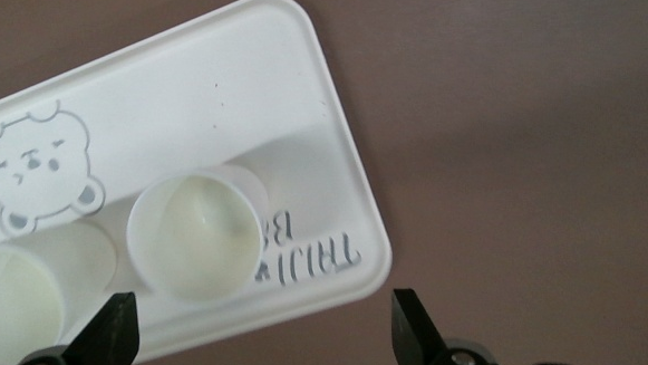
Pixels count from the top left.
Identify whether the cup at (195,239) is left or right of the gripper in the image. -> left
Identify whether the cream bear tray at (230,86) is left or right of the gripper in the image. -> left
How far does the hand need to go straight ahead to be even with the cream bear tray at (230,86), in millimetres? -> about 158 mm
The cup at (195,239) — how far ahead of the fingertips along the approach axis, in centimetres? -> about 12 cm
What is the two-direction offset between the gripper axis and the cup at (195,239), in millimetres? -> 53 mm left, 20 mm down
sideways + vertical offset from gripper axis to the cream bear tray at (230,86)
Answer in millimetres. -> 33 mm left, 81 mm up
